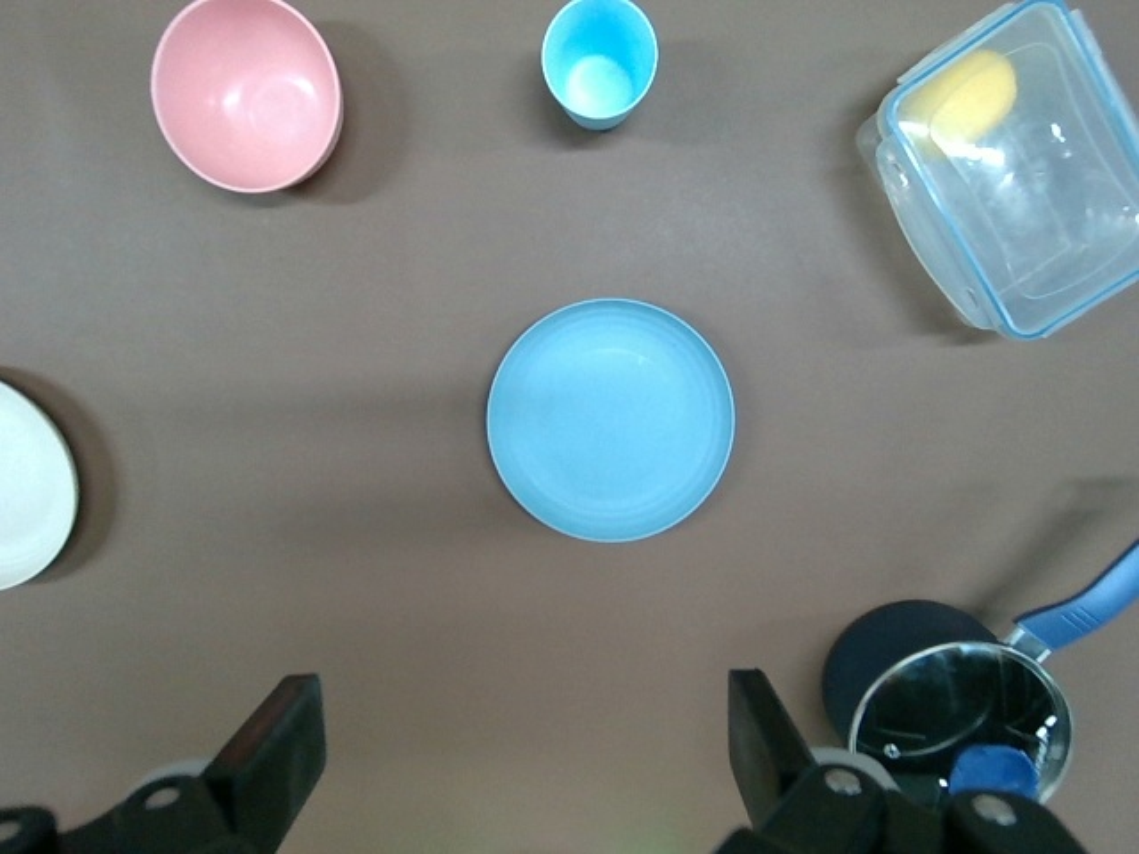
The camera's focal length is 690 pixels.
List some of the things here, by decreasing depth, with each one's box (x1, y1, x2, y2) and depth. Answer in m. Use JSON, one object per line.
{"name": "white plate", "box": [0, 383, 78, 589], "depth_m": 0.573}
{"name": "blue plate", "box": [488, 299, 735, 543], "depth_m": 0.568}
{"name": "saucepan with blue handle", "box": [822, 543, 1139, 806], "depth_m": 0.531}
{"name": "pink bowl", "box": [151, 0, 342, 192], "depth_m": 0.523}
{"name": "blue cup", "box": [541, 0, 658, 130], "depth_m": 0.513}
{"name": "clear plastic container", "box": [858, 0, 1139, 340], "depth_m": 0.466}
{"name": "yellow object", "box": [899, 50, 1016, 155], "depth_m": 0.456}

